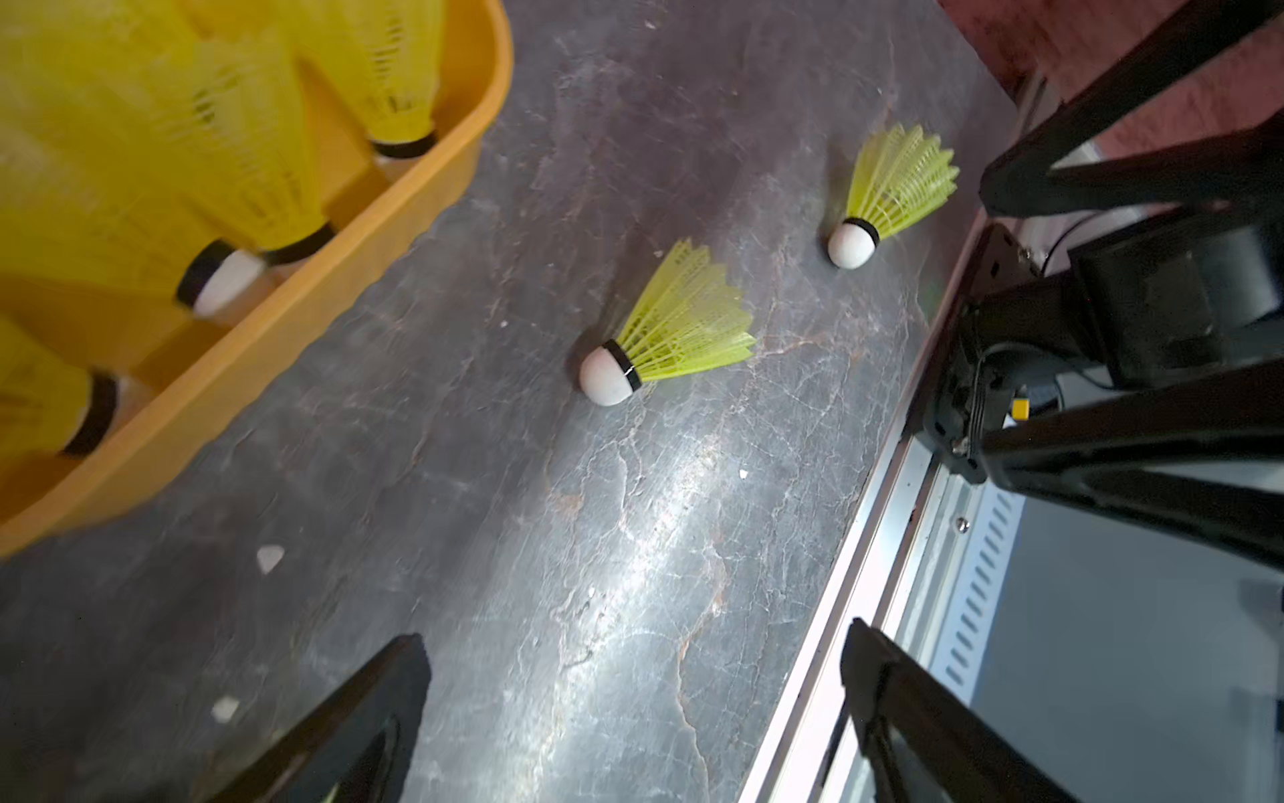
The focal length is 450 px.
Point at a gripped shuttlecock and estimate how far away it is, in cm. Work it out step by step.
Pixel: (903, 176)
Endpoints: (857, 159), (907, 226)
Size in pixels = √((907 - 857)² + (226 - 159)²) = 84 px
Real size ≈ 5.4 cm
Depth = focal length · real size / size in pixels = 450 · 5.4 / 84 = 28.9 cm
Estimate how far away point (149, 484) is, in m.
0.144
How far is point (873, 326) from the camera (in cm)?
31.0
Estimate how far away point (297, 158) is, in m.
0.151
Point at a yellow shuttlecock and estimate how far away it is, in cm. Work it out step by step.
Pixel: (109, 219)
Endpoints: (116, 291), (142, 178)
Size in pixels = √((142 - 116)² + (291 - 178)²) = 116 px
Real size ≈ 3.5 cm
Depth = focal length · real size / size in pixels = 450 · 3.5 / 116 = 13.6 cm
